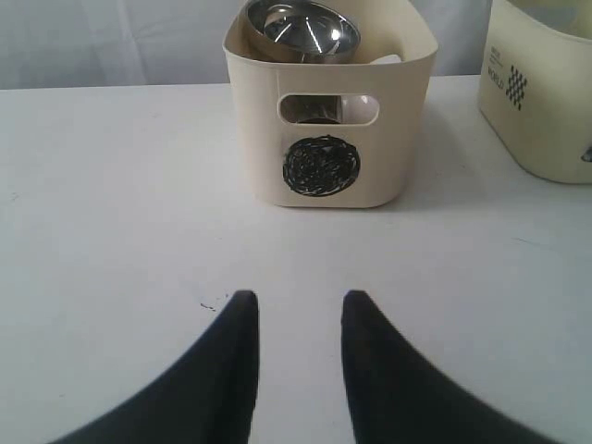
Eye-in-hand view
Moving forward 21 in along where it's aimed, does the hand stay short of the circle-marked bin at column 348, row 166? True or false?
False
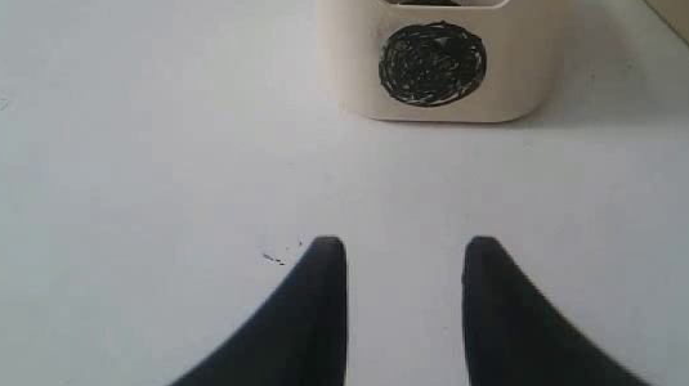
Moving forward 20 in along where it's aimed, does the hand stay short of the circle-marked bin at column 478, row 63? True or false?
False
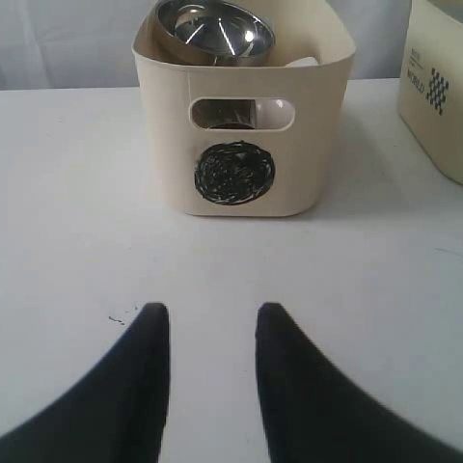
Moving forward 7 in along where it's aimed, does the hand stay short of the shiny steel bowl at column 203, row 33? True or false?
True
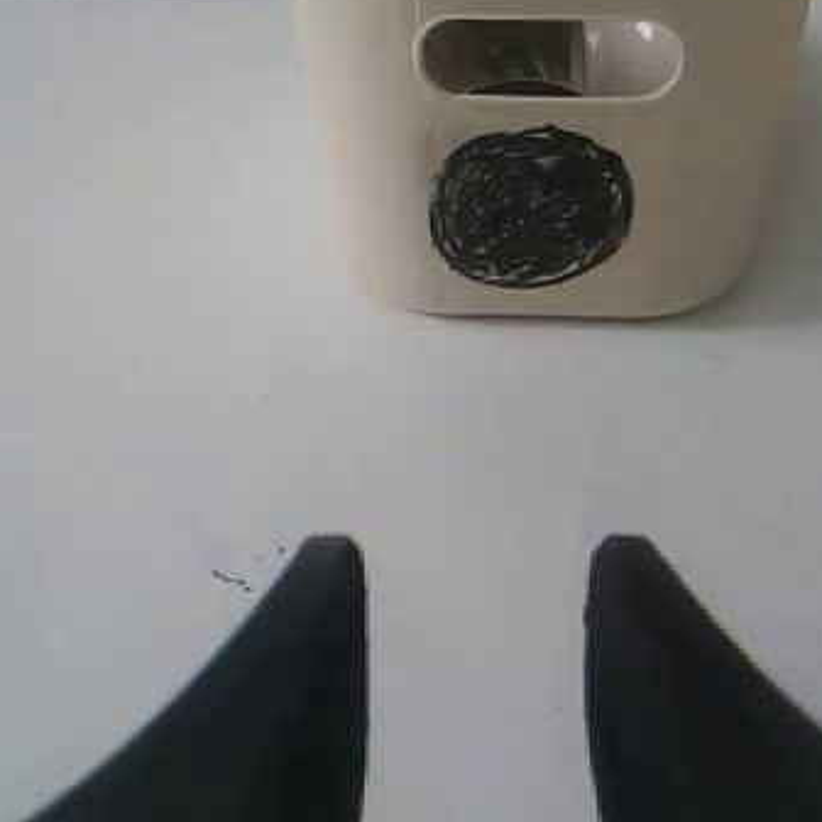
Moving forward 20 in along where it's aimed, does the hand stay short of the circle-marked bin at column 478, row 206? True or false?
False
